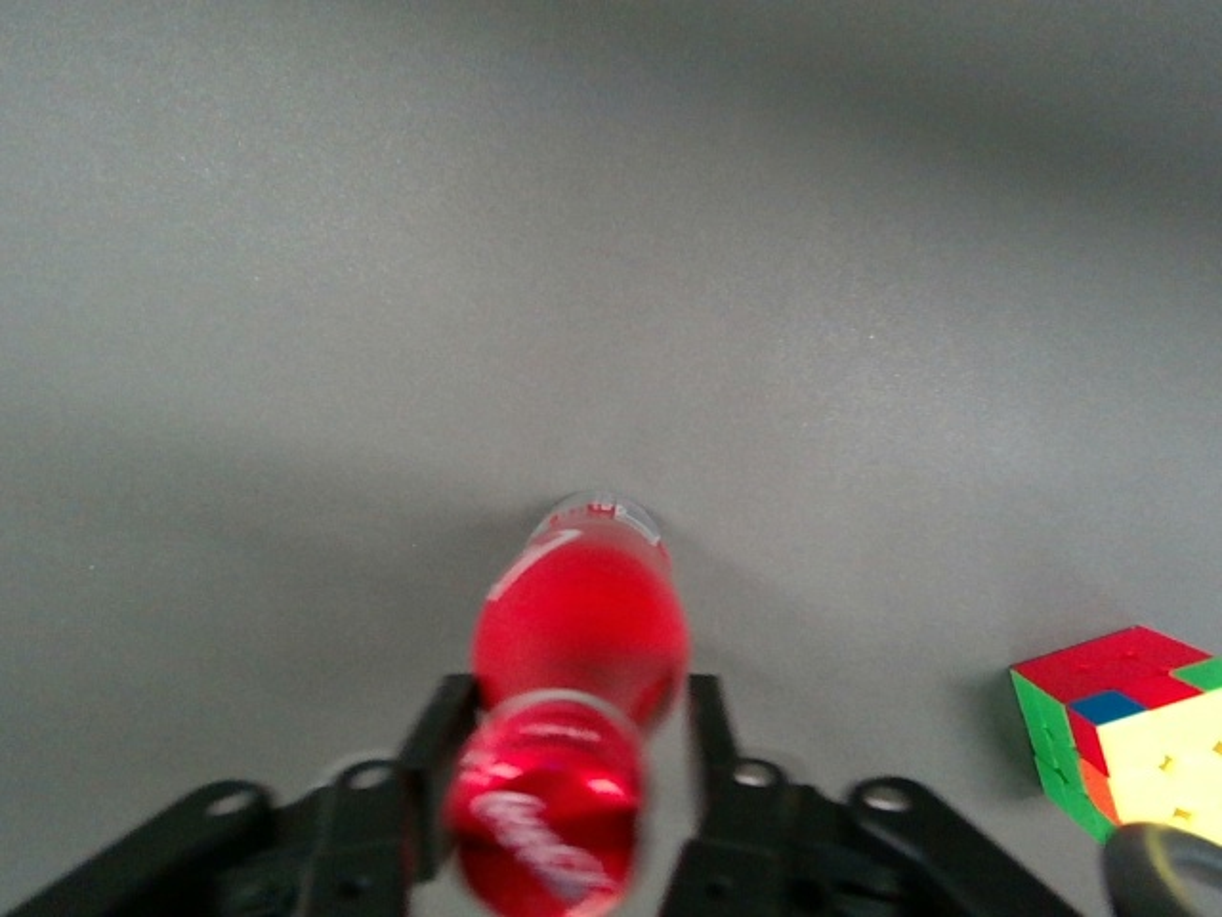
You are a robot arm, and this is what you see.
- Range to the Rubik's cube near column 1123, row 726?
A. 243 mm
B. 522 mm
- A. 243 mm
